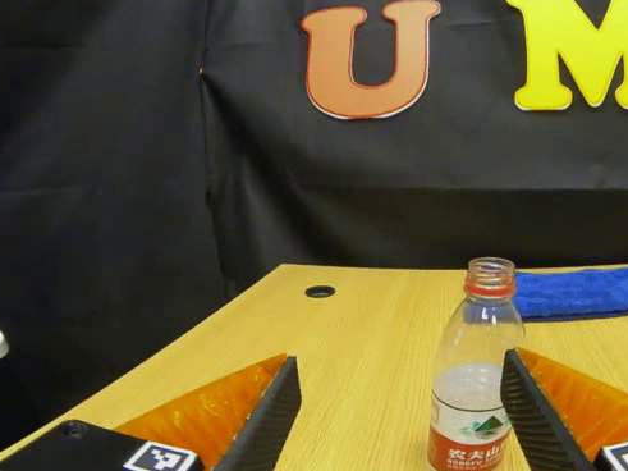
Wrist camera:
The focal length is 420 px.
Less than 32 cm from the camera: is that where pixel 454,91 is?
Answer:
no
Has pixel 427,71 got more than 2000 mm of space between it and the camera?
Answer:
no
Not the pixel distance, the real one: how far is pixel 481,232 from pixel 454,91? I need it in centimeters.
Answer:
around 30.1 cm
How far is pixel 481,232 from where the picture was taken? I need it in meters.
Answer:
around 0.704 m
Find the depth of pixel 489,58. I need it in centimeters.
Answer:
around 62.4 cm
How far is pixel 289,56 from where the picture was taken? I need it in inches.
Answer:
around 31.0 in
